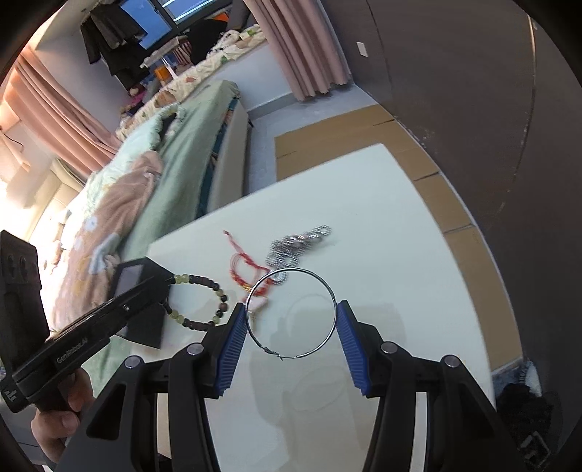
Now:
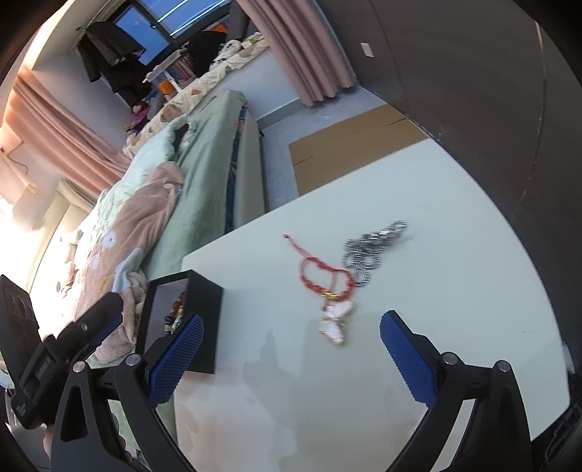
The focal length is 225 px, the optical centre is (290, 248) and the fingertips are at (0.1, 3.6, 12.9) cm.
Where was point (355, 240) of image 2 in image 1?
[279, 241]
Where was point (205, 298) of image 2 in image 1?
[156, 283]
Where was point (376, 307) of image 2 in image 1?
[285, 305]
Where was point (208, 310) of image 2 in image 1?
[157, 293]
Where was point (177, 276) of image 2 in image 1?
[136, 262]
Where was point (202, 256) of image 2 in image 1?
[163, 244]
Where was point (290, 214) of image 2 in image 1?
[236, 212]
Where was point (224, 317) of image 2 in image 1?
[172, 300]
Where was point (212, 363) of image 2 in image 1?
[158, 339]
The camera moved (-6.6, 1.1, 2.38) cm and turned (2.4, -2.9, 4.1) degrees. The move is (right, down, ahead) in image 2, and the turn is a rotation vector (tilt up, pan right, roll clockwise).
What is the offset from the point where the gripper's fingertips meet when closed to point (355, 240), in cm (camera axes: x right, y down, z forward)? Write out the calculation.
Match in image 1: (279, 241)
Lens distortion: small
Corrected for the turn = (279, 241) rotated by (-2.4, 2.9, -4.1) degrees = (290, 251)
Parallax in x = 290 - 355 = -65 px
Pixels from centre = 290 - 290 = 0 px
Depth = (focal length * move right - pixels from centre * move ahead) / parallax = (225 * (-6.6) - 0 * 2.38) / (-65) = (-1485 - 0) / (-65) = -1485 / (-65) = 22.8 cm
Right of the camera: about 6.8 cm
Down from the camera: about -0.9 cm
Offset = (right, down, depth) - fingertips = (6.8, -0.9, 22.8) - (0.1, 3.6, 12.9) = (6.7, -4.5, 9.9) cm
Would closing now pinch that exact spot? no
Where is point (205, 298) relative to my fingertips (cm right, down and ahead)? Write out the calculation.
Match in image 1: (156, 283)
Lens distortion: too large to triangulate
Depth: about 25.3 cm
Right of the camera: about -10.2 cm
Down from the camera: about 6.1 cm
Offset = (right, down, depth) - fingertips = (-10.2, 6.1, 25.3) - (0.1, 3.6, 12.9) = (-10.3, 2.5, 12.4) cm
Would closing now pinch that exact spot? no
